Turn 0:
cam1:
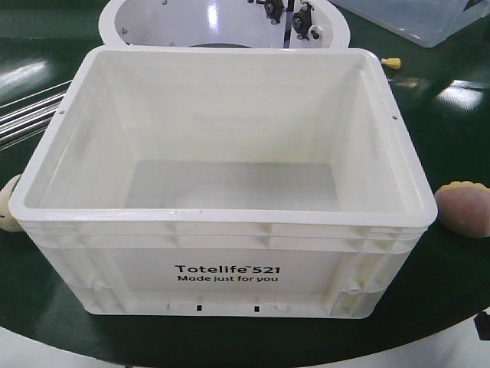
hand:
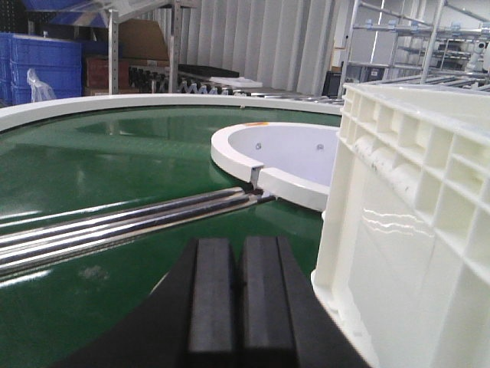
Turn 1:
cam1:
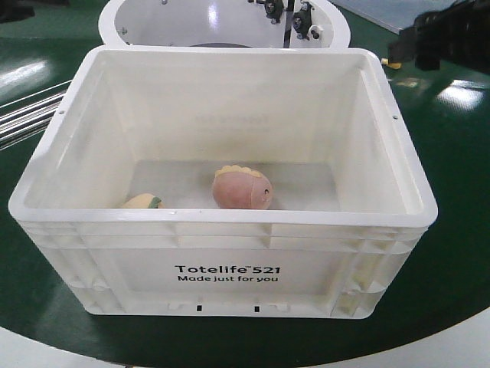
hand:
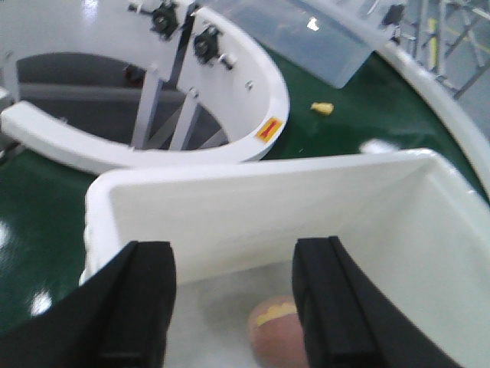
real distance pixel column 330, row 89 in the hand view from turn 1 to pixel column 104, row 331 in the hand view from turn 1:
37.0 in
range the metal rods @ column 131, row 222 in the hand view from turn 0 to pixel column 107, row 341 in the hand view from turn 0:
19.1 in
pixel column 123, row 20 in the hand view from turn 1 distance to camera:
35.5 in
